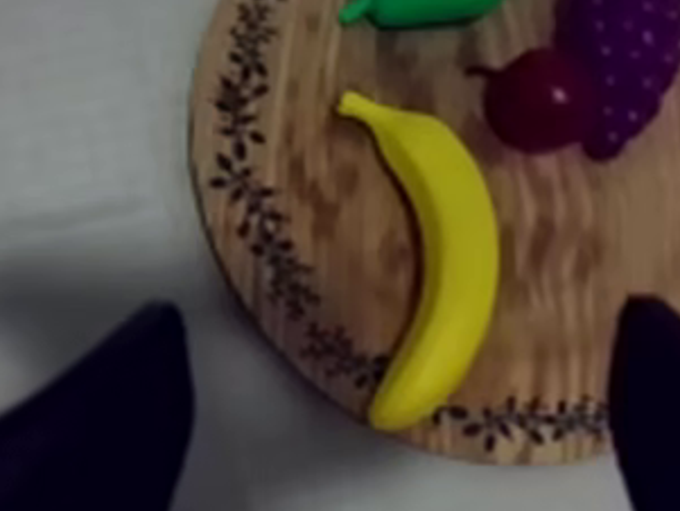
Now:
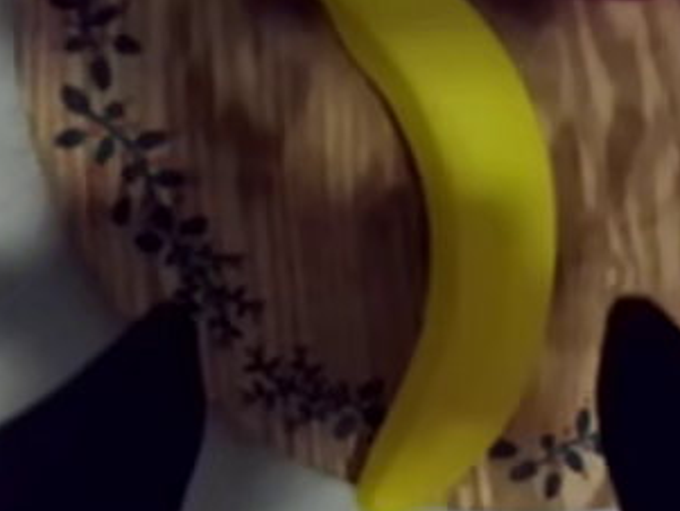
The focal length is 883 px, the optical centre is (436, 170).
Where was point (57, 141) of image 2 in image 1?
[210, 183]
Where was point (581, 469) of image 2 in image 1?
[509, 435]
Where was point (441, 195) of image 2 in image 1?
[435, 245]
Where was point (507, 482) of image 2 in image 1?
[460, 435]
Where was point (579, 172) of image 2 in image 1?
[513, 254]
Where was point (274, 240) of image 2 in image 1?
[330, 263]
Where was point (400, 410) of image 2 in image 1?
[400, 359]
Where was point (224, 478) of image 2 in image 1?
[277, 412]
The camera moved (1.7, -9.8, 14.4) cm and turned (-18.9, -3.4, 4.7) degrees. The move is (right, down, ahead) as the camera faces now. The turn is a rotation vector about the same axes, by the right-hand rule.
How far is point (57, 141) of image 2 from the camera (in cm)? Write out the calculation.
Match in image 1: (210, 183)
Lens distortion: too large to triangulate
Depth by eye ≈ 20.4 cm
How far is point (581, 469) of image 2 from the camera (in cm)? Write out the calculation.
Match in image 1: (509, 435)
Lens distortion: too large to triangulate
Depth by eye ≈ 23.6 cm
